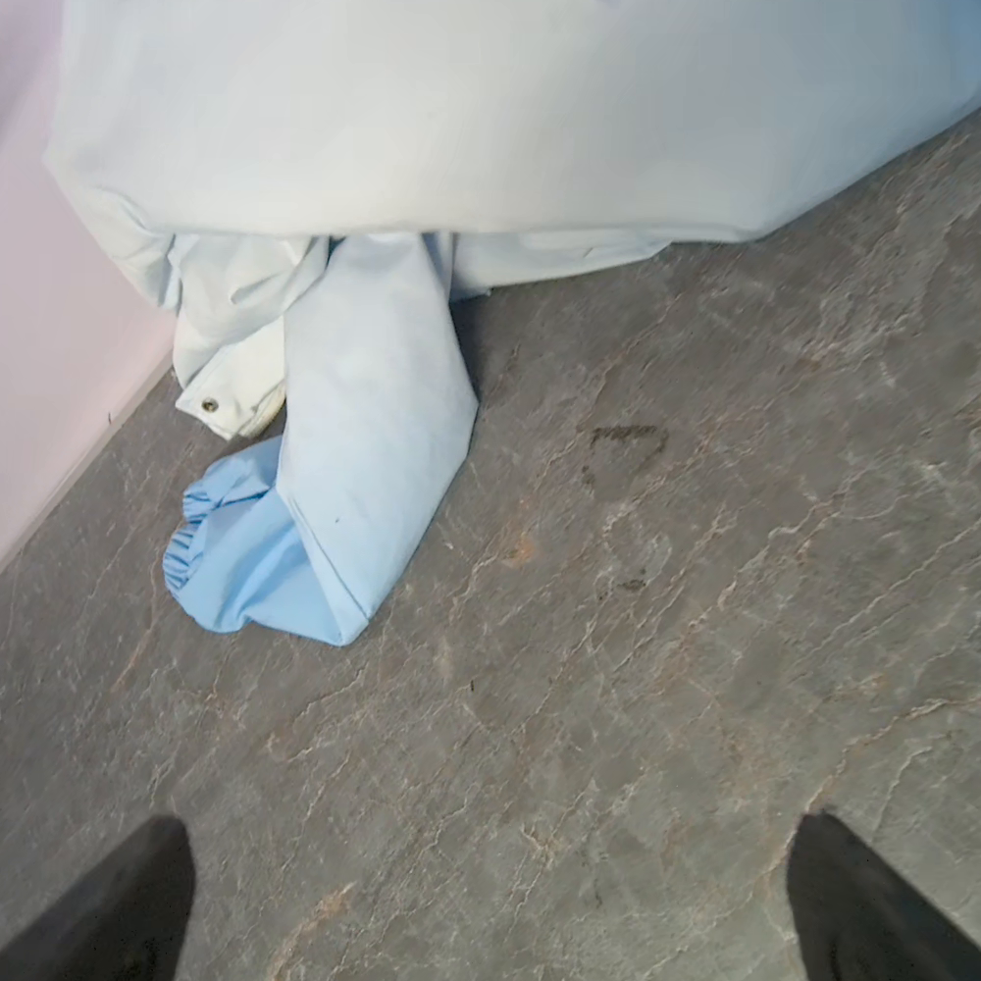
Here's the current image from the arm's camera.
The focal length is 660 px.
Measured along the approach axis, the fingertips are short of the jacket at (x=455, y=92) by 200 mm.
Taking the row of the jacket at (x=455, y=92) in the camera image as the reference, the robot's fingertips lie below it.
